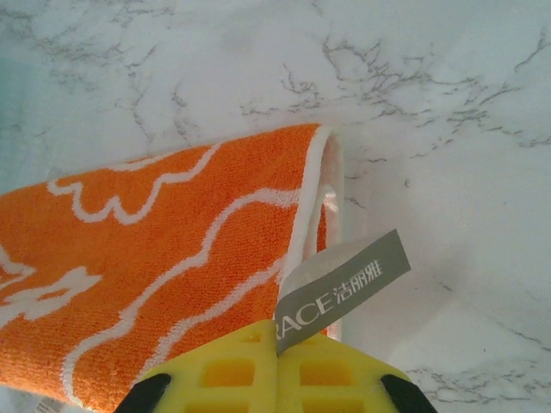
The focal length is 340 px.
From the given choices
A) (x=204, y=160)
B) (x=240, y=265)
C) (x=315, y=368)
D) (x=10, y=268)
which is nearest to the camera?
(x=315, y=368)

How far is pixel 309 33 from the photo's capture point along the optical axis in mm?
182

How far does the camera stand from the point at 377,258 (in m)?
0.079

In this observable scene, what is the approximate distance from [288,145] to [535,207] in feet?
0.322

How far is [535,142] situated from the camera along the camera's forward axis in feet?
0.427

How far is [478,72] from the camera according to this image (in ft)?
0.468

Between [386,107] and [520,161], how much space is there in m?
0.059

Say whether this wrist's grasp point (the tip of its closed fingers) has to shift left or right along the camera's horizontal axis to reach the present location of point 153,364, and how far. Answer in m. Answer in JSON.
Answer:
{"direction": "left", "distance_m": 0.039}

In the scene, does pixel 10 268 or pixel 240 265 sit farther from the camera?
pixel 10 268

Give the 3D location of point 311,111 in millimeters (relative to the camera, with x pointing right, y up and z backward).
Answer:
(18, 50, -174)

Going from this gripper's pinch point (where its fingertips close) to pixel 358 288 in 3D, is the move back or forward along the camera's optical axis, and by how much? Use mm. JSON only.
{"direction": "back", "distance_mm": 17}

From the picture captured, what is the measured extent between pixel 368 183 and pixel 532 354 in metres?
0.088

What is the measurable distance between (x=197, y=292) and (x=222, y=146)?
74 millimetres

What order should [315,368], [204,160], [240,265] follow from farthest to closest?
1. [204,160]
2. [240,265]
3. [315,368]

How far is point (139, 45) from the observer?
9.56 inches

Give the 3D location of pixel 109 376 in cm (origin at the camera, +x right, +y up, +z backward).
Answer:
(-5.4, -5.5, -10.9)

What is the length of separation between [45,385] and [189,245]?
0.072 metres

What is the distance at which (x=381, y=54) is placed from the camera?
16.3cm

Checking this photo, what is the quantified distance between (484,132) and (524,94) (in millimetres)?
20

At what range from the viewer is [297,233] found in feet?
0.398

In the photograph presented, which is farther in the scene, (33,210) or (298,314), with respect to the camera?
(33,210)

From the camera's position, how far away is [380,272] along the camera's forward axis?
0.079m

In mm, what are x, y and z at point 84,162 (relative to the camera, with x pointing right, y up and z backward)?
(-141, 35, -248)

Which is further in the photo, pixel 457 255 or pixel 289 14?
pixel 289 14

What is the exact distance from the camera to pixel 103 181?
205mm

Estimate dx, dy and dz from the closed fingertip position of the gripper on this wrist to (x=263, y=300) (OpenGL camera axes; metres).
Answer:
(-0.005, 0.005, -0.024)

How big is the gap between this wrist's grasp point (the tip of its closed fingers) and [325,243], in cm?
5.5
